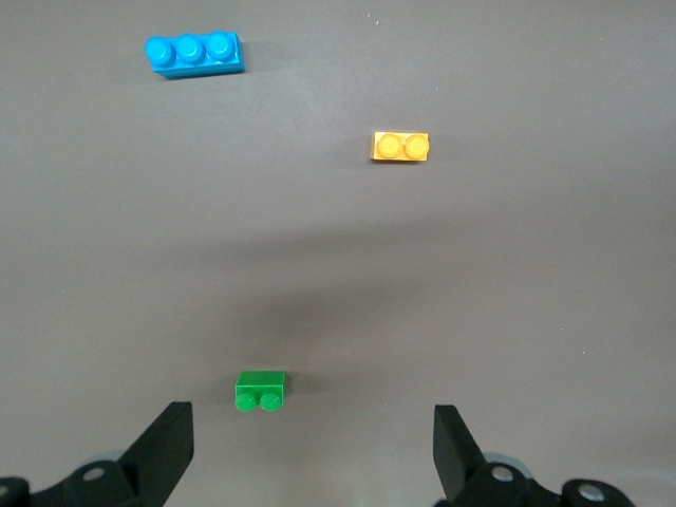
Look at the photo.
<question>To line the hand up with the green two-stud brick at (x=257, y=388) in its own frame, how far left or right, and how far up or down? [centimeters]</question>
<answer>10.2 centimetres left; 14.3 centimetres down</answer>
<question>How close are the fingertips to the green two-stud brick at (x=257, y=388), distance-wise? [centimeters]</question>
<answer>40.7 centimetres</answer>
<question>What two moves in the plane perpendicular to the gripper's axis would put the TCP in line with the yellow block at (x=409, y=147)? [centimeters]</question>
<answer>8.6 centimetres right; 16.0 centimetres up</answer>
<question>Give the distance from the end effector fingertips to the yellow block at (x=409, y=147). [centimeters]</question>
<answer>36.0 centimetres</answer>
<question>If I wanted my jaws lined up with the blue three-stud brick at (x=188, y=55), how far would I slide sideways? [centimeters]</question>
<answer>14.7 centimetres left</answer>
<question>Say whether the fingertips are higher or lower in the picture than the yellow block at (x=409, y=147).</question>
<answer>lower</answer>
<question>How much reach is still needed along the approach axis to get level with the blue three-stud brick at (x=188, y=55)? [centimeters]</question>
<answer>27.4 centimetres</answer>
